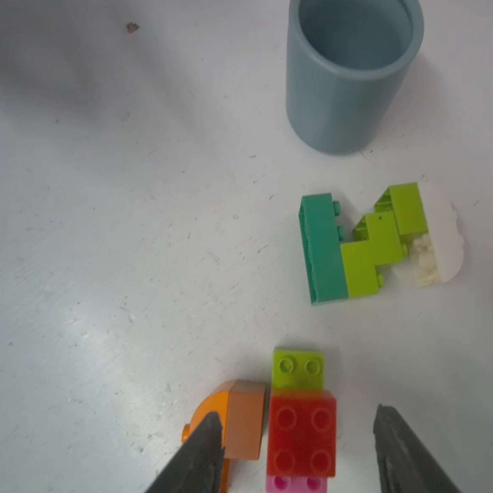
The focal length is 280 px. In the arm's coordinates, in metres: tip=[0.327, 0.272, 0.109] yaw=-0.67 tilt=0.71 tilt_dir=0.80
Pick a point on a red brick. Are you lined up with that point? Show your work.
Red brick: at (302, 434)
Going straight down, the gripper lands at: (284, 398)
Offset right in the image ≈ 0.008 m
Offset up in the image ≈ -0.014 m
Image right, in the arm's axes = (cos(yaw), sin(yaw)) = (cos(-0.67), sin(-0.67)) = (0.784, -0.621)
Image up, in the arm's axes = (-sin(yaw), cos(yaw)) = (0.621, 0.784)
Move = offset right * image right + offset up * image up = 0.008 * (0.784, -0.621) + (-0.014) * (0.621, 0.784) = (-0.002, -0.016) m
Target = tip + move = (0.327, 0.272) + (-0.002, -0.016) = (0.325, 0.256) m
Length of the move = sqrt((-0.002)^2 + (-0.016)^2) = 0.016 m
Lined up (within 0.02 m)? 0.016 < 0.02, so yes
